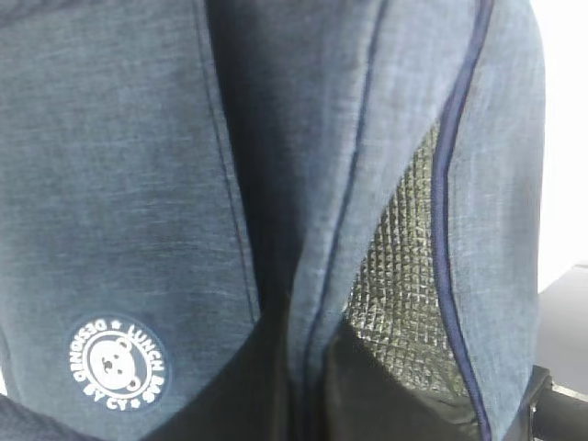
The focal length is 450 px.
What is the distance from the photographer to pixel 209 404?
0.07 meters

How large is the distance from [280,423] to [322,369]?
0.02m

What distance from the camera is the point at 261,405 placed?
6.9cm

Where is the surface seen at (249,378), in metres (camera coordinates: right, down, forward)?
(-0.008, 0.030, 0.078)

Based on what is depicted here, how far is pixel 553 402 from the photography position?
587mm

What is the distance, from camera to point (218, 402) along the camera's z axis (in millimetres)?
71

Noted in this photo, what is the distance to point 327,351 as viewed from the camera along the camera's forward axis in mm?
87

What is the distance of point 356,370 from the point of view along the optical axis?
80 mm

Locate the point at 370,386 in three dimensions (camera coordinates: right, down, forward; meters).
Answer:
(0.013, 0.030, 0.076)

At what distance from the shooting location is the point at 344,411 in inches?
2.67

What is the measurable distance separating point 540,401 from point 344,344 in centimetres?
64.0

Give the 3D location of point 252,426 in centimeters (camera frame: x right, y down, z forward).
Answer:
(-0.6, 3.1, 6.3)

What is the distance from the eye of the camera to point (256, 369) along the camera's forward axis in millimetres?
80

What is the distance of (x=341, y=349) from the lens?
8.7cm
